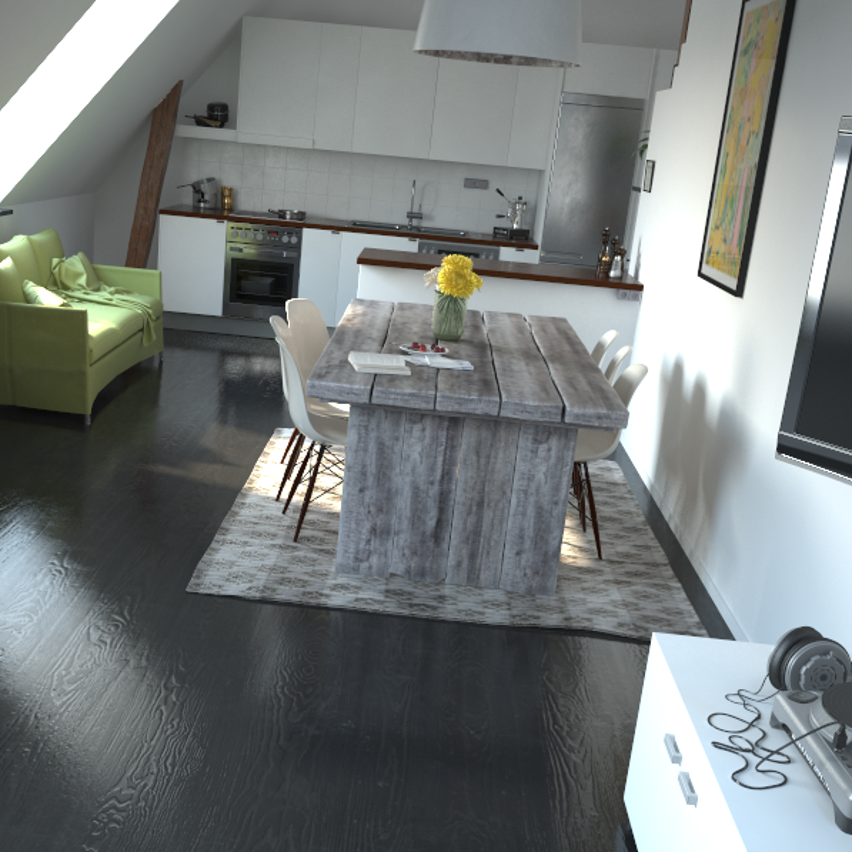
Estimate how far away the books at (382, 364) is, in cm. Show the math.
Endpoints: (348, 361), (407, 365)
True span: about 22.2 cm
Apparent span = sqrt((407 - 348)^2 + (365 - 361)^2) = 59 px
Focal length: about 1270 px
Depth = focal length * true span / apparent span = 1270 * 22.2 / 59 = 477.9 cm
